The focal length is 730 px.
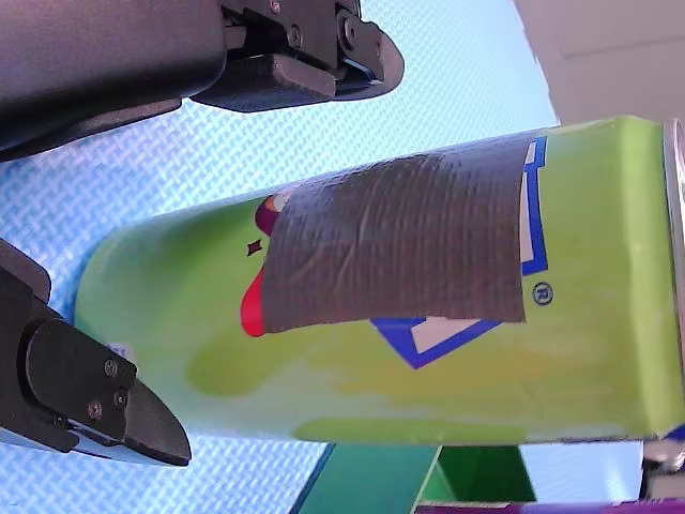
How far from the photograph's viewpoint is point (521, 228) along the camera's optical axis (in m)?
0.107

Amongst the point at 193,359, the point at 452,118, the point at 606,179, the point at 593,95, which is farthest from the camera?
the point at 593,95

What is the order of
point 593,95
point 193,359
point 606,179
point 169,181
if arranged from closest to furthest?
point 606,179 → point 193,359 → point 169,181 → point 593,95

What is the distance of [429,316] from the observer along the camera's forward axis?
11.5 cm

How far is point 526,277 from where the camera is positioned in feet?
0.342

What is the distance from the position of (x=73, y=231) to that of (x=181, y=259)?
0.046m

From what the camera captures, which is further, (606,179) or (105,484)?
(105,484)

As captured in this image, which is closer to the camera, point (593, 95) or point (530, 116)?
point (530, 116)

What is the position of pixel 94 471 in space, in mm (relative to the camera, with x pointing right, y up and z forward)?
(-52, -47, 179)

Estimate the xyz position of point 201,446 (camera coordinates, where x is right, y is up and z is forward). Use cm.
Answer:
(-2.7, -4.5, 20.8)

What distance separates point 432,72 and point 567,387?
29.6cm

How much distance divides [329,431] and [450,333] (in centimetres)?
4.0

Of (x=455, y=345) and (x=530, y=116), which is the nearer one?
(x=455, y=345)

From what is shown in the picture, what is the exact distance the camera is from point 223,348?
5.62 inches

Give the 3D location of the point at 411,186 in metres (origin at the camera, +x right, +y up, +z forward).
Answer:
(0.021, 0.019, 0.125)

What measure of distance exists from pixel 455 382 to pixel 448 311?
0.48 inches

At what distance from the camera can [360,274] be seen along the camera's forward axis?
0.407 feet

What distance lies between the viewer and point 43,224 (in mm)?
176

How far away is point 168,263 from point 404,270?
5.9cm

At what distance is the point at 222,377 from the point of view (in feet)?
0.478

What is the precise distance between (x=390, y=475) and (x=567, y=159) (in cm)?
14.1

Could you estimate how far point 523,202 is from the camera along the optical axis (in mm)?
108

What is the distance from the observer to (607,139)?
0.345 ft
